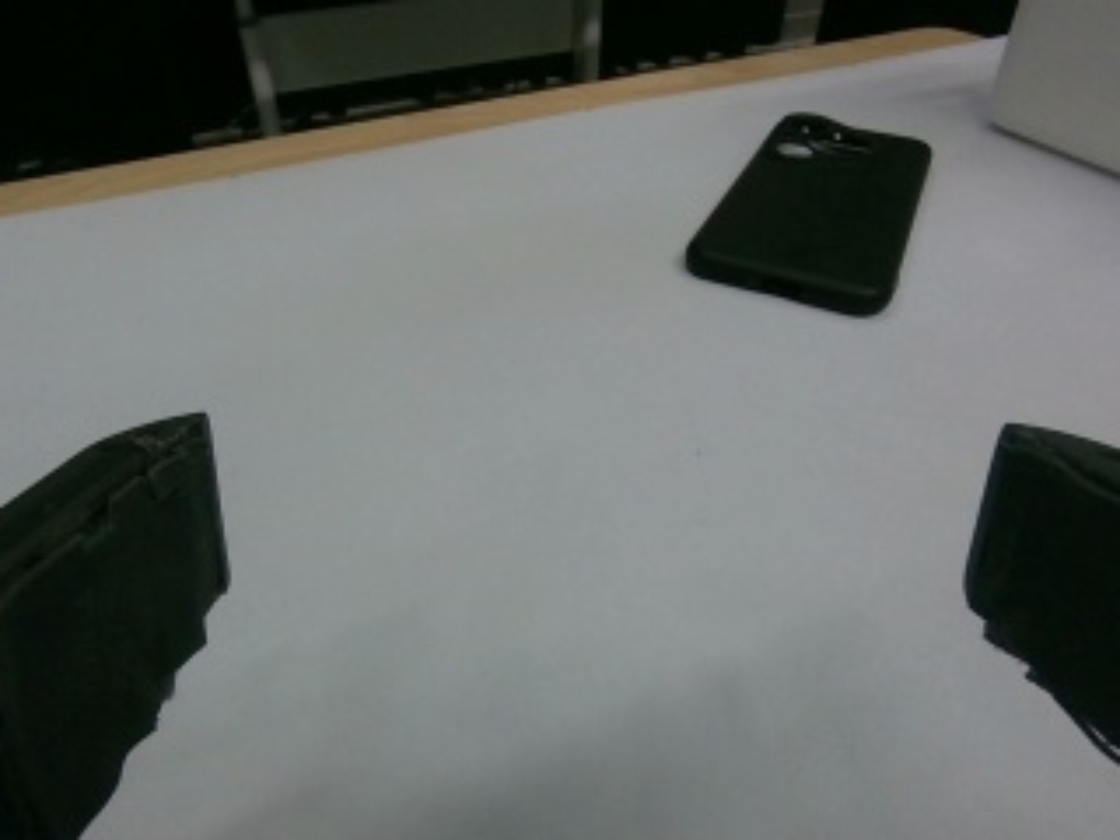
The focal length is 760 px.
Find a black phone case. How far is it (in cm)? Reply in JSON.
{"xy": [806, 232], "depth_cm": 30.5}
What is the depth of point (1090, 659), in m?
0.075
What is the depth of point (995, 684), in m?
0.168
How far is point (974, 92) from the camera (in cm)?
45.8
